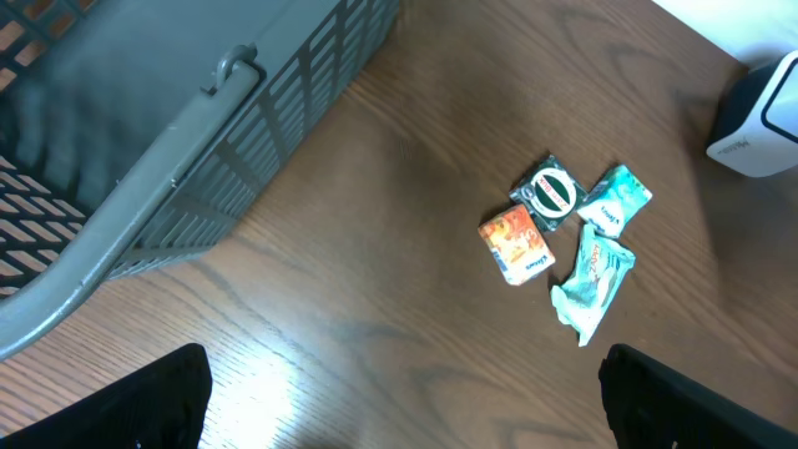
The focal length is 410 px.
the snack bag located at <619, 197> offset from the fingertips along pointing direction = 34.9 centimetres.
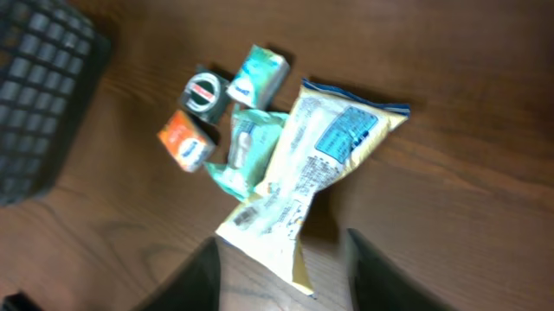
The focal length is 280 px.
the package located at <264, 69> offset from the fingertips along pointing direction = 28.5 centimetres.
